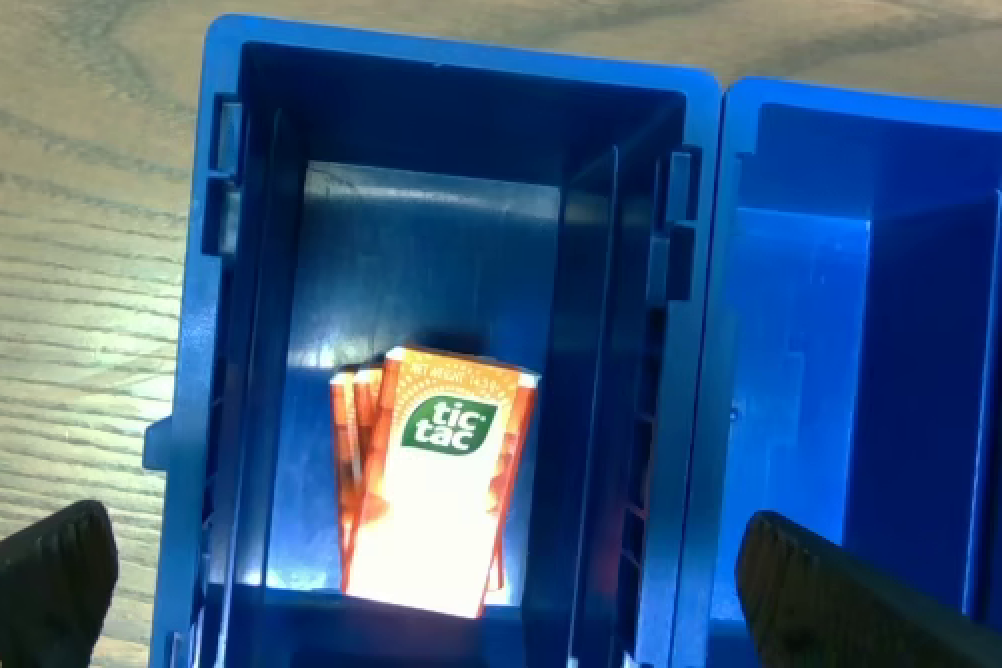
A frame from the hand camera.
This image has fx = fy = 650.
### i wonder if the orange pack at x=455, y=401 is wider than 1.5 cm
Yes

### Let me know the length of the orange pack at x=455, y=401. Give it in centimeters.
6.2 cm

### Which would the camera see as farther away: the blue tray or the orange pack at x=455, y=401?
The blue tray

